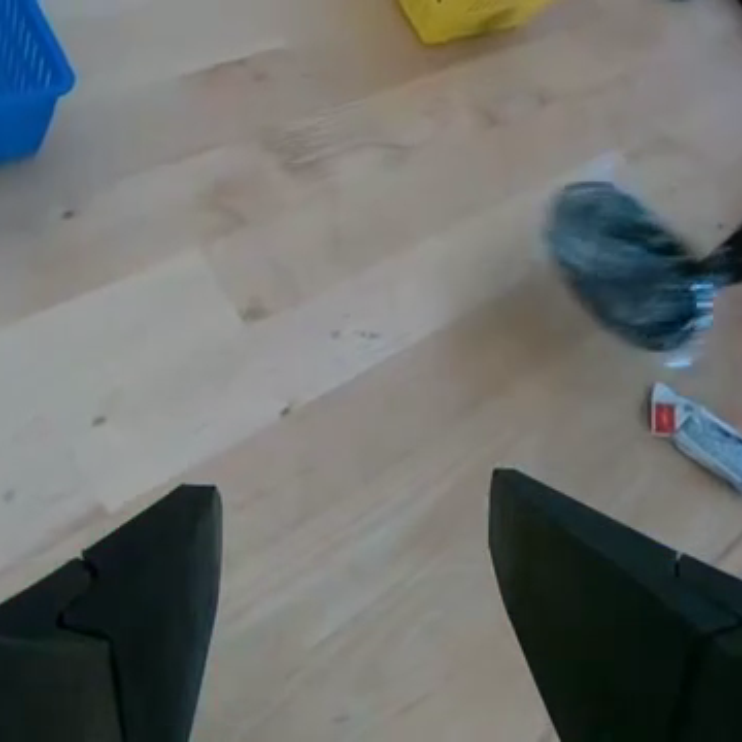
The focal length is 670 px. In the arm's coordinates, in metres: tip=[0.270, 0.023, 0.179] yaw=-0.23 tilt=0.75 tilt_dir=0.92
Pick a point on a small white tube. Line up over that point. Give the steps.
Small white tube: pixel (712, 444)
Where the gripper would land: (155, 558)
Offset right in the image ≈ 0.301 m
Offset up in the image ≈ 0.064 m
Image right, in the arm's axes = (cos(yaw), sin(yaw)) = (cos(-0.23), sin(-0.23)) = (0.974, -0.228)
Image up, in the arm's axes = (-sin(yaw), cos(yaw)) = (0.228, 0.974)
Move = offset right × image right + offset up × image up = 0.301 × (0.974, -0.228) + 0.064 × (0.228, 0.974) = (0.308, -0.006) m
New position = tip + move = (0.270, 0.023) + (0.308, -0.006) = (0.578, 0.017) m
Distance to move = √(0.308² + (-0.006)²) = 0.308 m
Lined up to begin with (within 0.02 m)? 0.308 ≥ 0.02, so no
